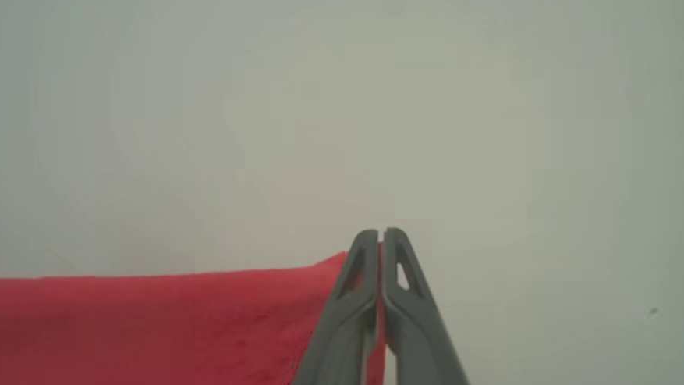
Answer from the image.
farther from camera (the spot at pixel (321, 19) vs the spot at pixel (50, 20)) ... The spot at pixel (50, 20)
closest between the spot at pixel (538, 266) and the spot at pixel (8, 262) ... The spot at pixel (538, 266)
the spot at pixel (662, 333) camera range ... 305 mm
